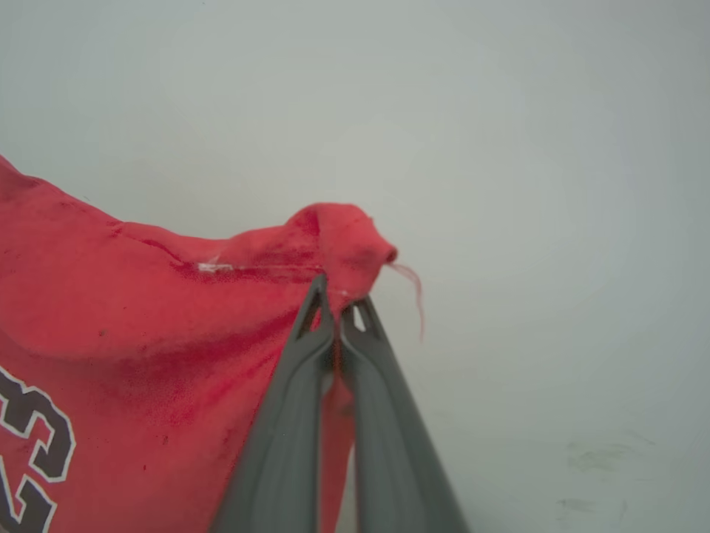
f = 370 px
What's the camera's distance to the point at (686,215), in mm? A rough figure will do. roughly 342 mm
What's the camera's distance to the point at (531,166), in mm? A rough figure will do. roughly 365 mm
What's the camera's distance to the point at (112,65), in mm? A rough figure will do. roughly 455 mm
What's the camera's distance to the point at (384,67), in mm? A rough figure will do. roughly 370 mm
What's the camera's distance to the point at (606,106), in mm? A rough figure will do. roughly 329 mm
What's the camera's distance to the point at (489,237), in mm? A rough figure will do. roughly 404 mm
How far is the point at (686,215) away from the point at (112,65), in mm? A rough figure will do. roughly 687 mm
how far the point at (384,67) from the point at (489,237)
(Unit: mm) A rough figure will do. roughly 213 mm
